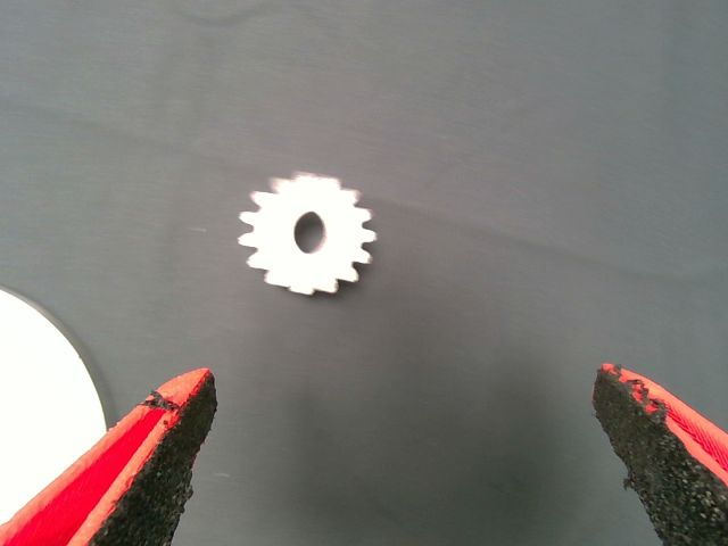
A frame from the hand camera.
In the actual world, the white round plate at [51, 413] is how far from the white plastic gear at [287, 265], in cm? approx. 9.8 cm
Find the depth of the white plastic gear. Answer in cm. approx. 15.3 cm
